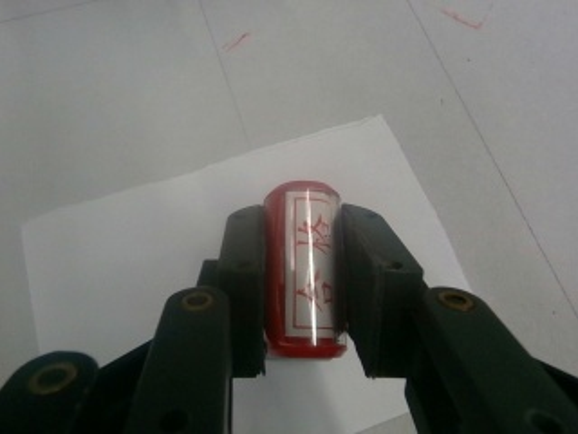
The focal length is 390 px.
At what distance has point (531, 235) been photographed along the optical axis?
15.2 centimetres

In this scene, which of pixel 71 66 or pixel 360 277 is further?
pixel 71 66

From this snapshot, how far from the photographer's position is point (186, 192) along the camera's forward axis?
0.477 ft

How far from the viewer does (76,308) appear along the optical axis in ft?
0.43

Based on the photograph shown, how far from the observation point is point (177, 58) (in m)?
0.16

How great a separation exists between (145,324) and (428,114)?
0.449ft

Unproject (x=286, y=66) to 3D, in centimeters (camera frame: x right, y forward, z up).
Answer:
(-0.1, 16.7, 6.4)

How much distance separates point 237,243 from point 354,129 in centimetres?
9.3

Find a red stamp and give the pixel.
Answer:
[306, 272]

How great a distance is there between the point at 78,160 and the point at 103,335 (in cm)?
6.7

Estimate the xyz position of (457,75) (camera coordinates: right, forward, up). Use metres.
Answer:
(0.072, 0.172, 0.061)

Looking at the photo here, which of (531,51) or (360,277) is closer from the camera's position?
(360,277)

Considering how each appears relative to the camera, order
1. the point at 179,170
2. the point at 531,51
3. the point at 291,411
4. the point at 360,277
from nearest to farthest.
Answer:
1. the point at 360,277
2. the point at 291,411
3. the point at 179,170
4. the point at 531,51

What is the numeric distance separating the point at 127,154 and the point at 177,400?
0.12m

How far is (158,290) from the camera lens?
0.13 metres

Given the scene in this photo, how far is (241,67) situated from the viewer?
0.17 meters

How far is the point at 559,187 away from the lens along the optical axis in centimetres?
16.0

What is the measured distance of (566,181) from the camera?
0.527 ft
